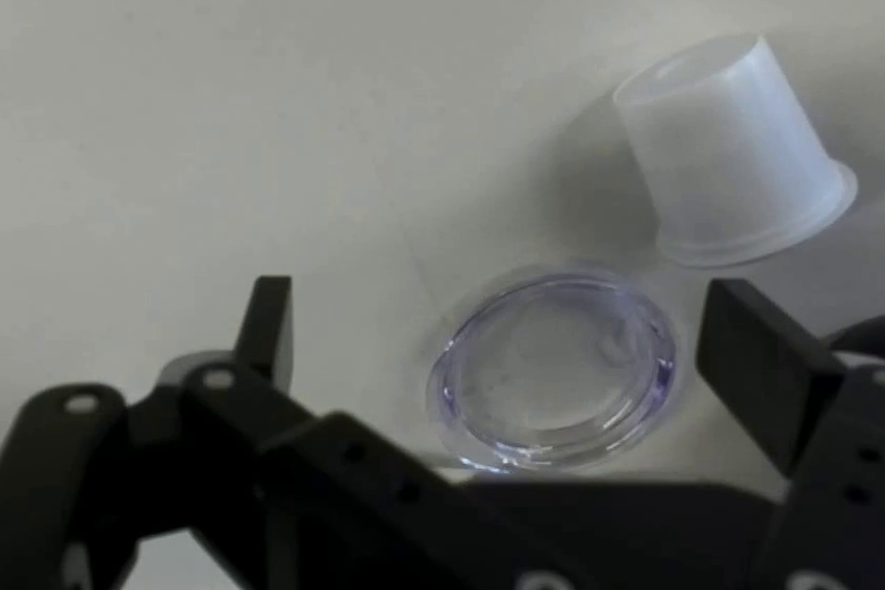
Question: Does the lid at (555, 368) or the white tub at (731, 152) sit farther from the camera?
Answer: The lid

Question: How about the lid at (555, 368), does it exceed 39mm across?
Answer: Yes

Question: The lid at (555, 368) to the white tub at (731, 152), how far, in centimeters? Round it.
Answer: About 10cm

